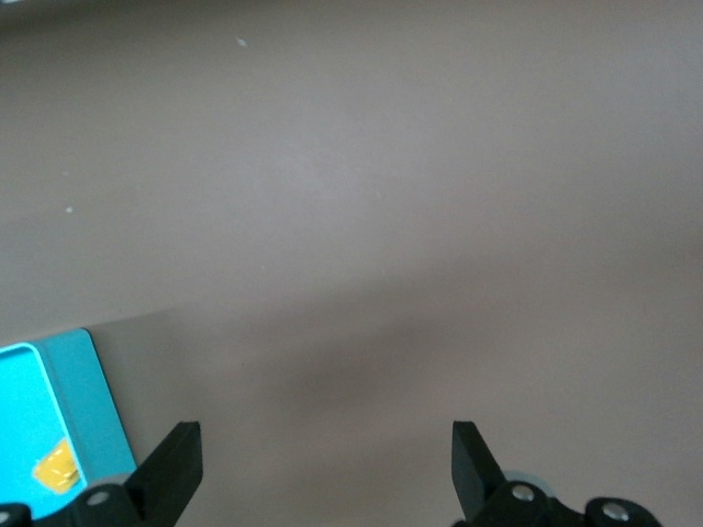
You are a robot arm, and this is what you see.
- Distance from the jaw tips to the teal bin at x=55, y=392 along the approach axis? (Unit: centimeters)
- Approx. 26 centimeters.
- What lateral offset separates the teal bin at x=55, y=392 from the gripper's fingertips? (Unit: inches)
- 12 inches left.
